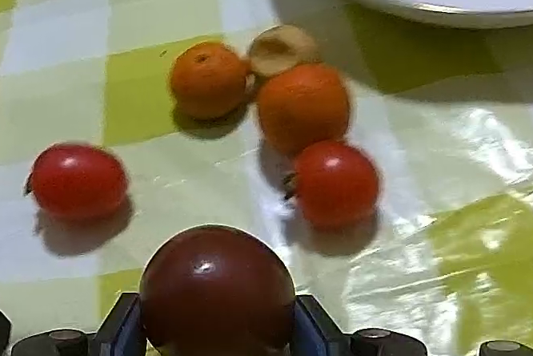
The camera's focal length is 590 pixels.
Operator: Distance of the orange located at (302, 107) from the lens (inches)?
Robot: 7.6in.
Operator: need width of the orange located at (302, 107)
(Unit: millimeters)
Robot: 32mm.
